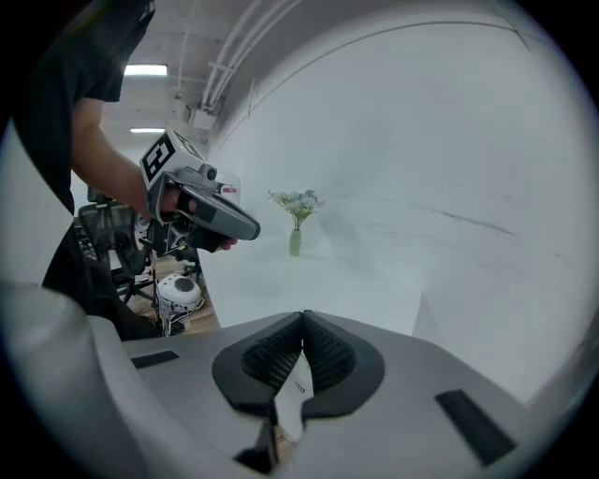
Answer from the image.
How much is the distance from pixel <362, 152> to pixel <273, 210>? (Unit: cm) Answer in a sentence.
The direct distance between pixel <362, 152> and pixel <273, 210> works out to 85.7 cm.
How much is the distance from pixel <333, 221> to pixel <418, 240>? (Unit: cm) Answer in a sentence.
The direct distance between pixel <333, 221> and pixel <418, 240> works out to 43.3 cm.
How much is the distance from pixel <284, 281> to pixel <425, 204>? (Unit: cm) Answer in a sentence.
The direct distance between pixel <284, 281> and pixel <425, 204> works out to 62.0 cm.
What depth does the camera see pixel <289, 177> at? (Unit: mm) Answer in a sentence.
Measured from the camera, pixel <289, 177> is 1025 mm away.
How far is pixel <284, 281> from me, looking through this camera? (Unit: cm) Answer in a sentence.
From the lens, pixel <284, 281> is about 50.6 cm away.
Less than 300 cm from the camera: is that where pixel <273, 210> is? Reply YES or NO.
YES
